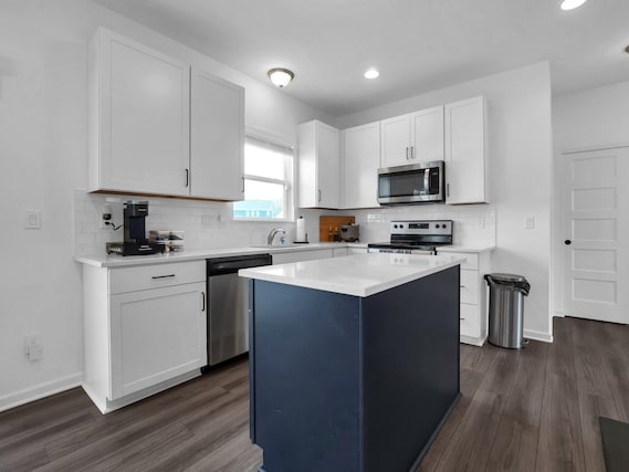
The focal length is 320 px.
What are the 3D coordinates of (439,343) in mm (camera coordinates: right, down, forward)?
(677, 581, 1740)

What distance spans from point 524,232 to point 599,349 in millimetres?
1210

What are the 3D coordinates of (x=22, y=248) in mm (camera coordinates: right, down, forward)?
(-1853, 78, 2074)

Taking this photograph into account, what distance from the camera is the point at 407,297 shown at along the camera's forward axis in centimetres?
136

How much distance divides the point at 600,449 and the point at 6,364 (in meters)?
3.35

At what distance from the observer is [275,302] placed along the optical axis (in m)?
1.34

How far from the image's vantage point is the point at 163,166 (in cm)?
244

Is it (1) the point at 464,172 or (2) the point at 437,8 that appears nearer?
(2) the point at 437,8

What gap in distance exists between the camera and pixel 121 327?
197 centimetres

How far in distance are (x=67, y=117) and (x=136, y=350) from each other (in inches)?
65.3

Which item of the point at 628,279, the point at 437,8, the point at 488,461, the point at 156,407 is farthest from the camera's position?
the point at 628,279

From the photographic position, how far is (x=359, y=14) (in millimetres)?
2473

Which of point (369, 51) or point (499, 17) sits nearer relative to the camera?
point (499, 17)

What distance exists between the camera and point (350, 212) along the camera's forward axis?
469 cm

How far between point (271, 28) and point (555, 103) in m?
3.64

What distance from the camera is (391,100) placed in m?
4.14

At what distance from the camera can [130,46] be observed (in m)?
2.26

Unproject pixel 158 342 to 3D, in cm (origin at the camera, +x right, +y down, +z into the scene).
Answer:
(-102, 70, 214)

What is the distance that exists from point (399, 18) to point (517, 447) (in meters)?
2.93

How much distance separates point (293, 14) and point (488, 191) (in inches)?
97.6

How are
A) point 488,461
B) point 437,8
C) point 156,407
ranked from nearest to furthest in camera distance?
point 488,461 < point 156,407 < point 437,8

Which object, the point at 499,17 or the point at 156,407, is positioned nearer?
the point at 156,407

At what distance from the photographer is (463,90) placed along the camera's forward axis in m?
3.64
